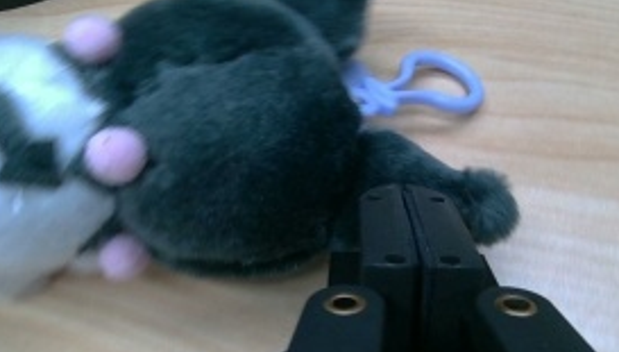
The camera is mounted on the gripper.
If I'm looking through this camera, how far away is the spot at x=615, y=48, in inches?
Looks like 6.4 inches.
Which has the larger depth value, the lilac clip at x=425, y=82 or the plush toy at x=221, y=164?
The lilac clip is the more distant one.
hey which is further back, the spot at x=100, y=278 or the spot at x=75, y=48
Probably the spot at x=100, y=278.
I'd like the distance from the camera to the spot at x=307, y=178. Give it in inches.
Roughly 4.2 inches from the viewpoint.
